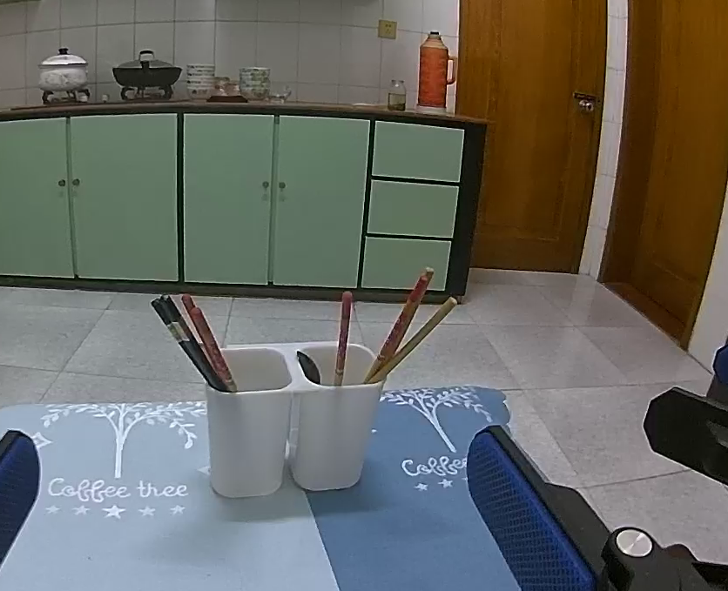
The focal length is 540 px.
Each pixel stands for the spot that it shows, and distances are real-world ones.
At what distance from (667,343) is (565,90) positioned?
1.39 meters

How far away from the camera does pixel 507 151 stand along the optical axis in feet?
8.76

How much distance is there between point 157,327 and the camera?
6.032 ft

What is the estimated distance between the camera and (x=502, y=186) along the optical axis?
273.8 centimetres

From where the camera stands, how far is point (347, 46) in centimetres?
234.2

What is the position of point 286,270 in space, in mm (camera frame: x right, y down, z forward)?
(-317, -103, 2161)

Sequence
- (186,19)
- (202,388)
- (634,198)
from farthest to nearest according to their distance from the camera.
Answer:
(634,198) > (186,19) > (202,388)

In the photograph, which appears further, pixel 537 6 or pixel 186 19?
pixel 537 6

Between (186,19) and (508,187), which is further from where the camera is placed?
(508,187)

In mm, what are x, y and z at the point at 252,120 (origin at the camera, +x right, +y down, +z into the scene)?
(-407, -662, 1908)

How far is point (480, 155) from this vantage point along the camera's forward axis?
208.1cm

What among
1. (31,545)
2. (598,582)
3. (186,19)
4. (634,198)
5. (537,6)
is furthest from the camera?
(634,198)

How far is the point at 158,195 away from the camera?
6.434 feet

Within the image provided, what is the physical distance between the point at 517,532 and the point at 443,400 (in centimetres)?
55.7

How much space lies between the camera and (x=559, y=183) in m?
2.78

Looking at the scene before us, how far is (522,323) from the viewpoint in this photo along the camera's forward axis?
2.23 m

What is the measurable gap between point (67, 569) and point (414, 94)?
2487 mm

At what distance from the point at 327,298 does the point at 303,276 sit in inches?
5.73

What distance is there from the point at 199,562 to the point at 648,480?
136.3 cm

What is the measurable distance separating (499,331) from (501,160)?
1012 mm

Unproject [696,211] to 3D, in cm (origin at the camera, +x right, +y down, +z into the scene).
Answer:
(164.9, -38.0, 221.9)

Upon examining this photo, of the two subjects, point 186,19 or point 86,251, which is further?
point 186,19

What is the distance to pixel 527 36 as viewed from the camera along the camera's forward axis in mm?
2452
